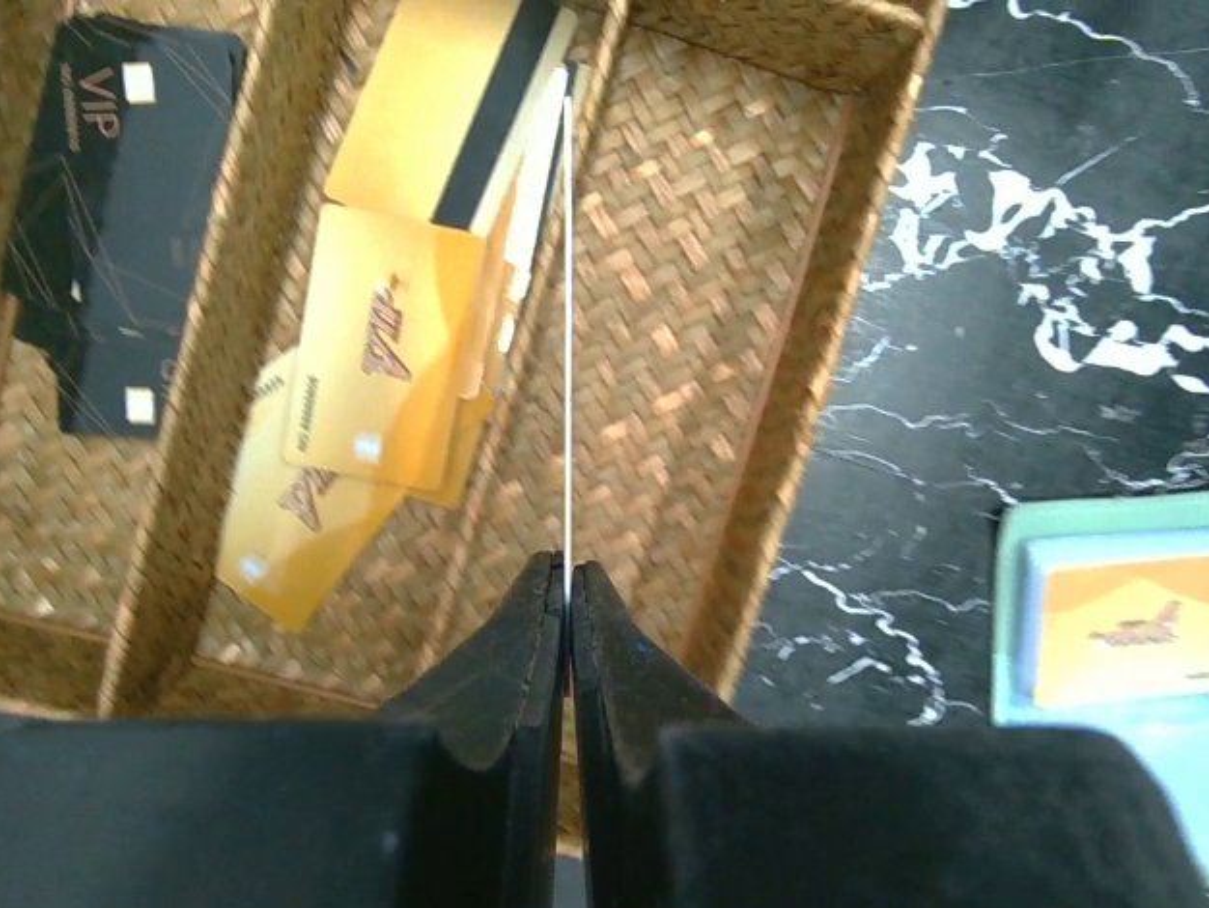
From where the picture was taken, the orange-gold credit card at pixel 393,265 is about 26.9 centimeters away.
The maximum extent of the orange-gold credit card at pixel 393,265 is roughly 8.5 centimeters.
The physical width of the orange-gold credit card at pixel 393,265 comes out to 5.1 centimeters.
